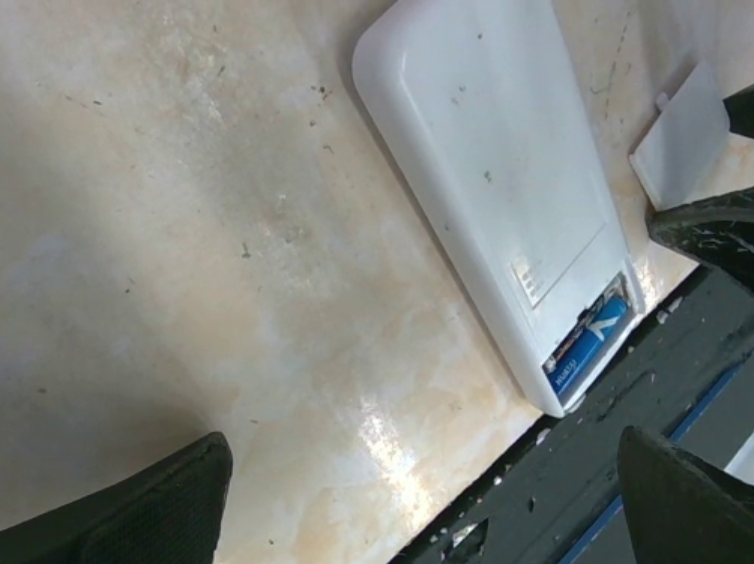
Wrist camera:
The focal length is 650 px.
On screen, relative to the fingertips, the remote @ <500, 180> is higher.
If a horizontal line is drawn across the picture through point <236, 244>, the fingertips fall below it.
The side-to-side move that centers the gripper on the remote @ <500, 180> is 18 millimetres right.
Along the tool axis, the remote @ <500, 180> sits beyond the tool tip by 56 millimetres.
